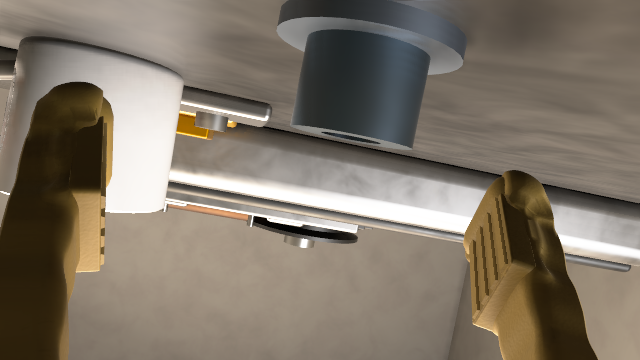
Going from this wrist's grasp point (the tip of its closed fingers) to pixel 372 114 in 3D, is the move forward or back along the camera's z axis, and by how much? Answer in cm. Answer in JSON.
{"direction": "back", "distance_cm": 2.6}

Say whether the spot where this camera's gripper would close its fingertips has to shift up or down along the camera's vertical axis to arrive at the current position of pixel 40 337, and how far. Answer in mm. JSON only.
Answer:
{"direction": "down", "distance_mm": 23}

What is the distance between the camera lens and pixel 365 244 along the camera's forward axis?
322.8cm

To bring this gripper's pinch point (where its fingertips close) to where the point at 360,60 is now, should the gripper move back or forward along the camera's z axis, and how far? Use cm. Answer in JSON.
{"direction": "back", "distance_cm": 2.6}

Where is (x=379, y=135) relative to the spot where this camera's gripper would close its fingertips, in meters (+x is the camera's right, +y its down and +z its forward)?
(0.018, -0.008, -0.025)

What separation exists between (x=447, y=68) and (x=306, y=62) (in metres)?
0.038

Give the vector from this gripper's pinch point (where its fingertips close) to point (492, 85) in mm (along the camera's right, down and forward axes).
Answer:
(61, -29, 24)

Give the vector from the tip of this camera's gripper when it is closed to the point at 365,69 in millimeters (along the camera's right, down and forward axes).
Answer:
(14, -23, -26)

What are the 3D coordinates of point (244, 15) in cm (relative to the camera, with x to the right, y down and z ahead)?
(-2.1, -4.5, 13.4)

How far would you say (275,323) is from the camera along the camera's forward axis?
316.7 centimetres

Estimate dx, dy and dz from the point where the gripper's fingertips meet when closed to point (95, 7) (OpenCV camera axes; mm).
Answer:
(-70, -55, 24)

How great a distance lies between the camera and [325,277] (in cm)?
320.0

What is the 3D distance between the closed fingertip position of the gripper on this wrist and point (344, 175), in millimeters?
537

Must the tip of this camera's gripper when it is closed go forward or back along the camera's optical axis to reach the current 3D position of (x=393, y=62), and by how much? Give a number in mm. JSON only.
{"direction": "back", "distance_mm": 25}

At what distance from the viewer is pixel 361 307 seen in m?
3.252

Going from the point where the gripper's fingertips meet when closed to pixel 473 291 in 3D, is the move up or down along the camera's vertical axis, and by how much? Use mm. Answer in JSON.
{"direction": "down", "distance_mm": 30}

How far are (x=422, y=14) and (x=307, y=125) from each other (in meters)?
0.035

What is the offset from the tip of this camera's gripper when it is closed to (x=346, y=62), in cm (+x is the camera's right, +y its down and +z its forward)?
(1.0, -2.5, -2.5)

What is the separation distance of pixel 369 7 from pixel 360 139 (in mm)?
41

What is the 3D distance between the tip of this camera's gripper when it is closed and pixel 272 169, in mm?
523
